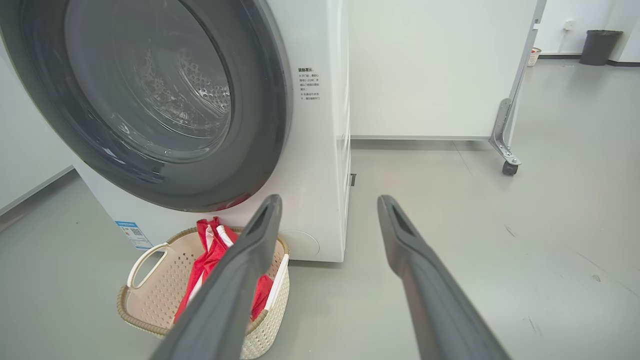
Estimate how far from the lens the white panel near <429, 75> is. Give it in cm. 86.0
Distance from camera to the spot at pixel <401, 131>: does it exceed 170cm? no
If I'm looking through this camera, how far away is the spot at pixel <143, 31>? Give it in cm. 38.8
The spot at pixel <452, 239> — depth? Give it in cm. 66.0
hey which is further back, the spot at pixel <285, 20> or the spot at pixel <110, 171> spot at pixel <110, 171>
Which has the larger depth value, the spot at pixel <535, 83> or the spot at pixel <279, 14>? spot at pixel <535, 83>
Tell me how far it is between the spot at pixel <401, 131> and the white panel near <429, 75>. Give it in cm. 22.6
